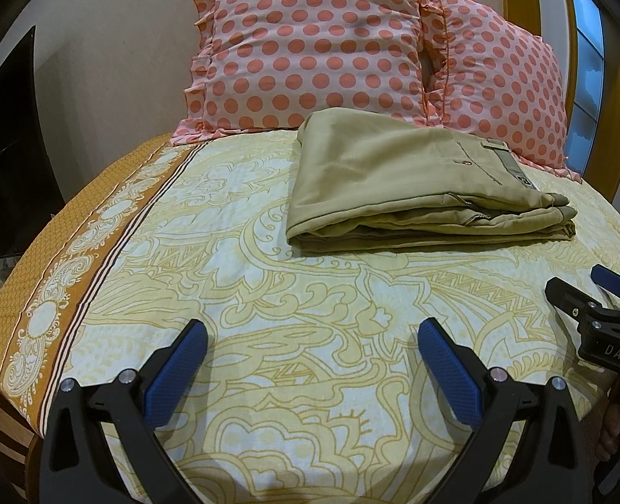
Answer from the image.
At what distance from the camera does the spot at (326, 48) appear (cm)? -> Around 32.3 centimetres
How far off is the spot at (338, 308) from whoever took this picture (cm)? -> Around 12.5 centimetres
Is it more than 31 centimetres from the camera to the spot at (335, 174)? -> No
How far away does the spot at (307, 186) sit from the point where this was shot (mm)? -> Around 162 millimetres
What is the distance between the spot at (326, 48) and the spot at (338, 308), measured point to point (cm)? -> Around 42.1 centimetres
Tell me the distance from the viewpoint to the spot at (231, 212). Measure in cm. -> Around 19.3 centimetres
